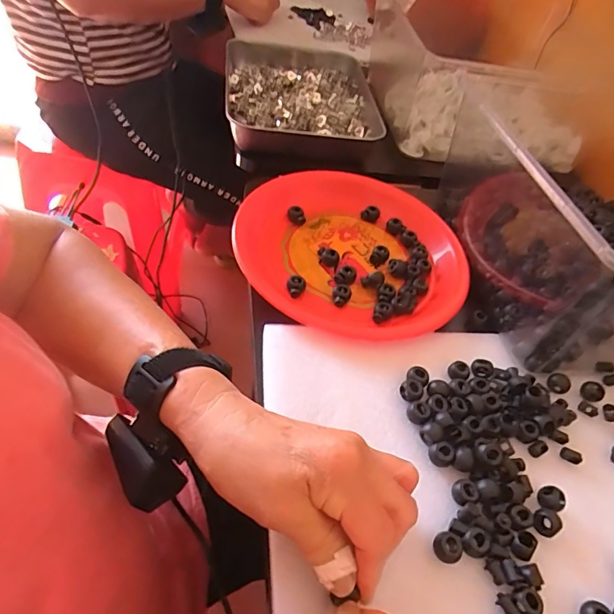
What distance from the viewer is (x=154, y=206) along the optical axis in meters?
1.014

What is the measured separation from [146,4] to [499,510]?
0.732m

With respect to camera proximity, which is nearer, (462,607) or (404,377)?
(462,607)

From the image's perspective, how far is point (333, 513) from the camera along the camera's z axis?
23.6 centimetres

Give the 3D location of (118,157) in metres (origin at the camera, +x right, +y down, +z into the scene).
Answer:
(-0.356, -0.282, 0.859)

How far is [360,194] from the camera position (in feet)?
1.680

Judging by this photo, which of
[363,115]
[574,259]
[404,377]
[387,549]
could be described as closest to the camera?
[387,549]

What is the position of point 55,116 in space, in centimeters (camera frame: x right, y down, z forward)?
(-46.1, -34.9, 83.4)

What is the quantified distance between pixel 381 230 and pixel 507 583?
0.339m

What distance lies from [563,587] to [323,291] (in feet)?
0.916

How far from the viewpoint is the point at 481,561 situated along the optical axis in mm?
289

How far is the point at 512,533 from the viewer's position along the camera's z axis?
0.970 feet

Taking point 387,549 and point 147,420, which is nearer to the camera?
point 387,549

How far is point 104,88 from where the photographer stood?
31.29 inches

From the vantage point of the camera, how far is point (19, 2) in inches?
27.98

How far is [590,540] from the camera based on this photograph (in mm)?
312

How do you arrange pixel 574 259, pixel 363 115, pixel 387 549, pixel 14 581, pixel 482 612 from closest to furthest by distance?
1. pixel 14 581
2. pixel 387 549
3. pixel 482 612
4. pixel 574 259
5. pixel 363 115

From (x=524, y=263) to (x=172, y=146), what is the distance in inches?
25.91

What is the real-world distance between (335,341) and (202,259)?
1082mm

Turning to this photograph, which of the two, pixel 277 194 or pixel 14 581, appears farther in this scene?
pixel 277 194

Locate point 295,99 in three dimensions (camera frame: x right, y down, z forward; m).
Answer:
(-0.016, -0.286, 0.628)

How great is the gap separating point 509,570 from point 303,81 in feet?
2.050

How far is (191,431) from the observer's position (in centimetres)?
25.9
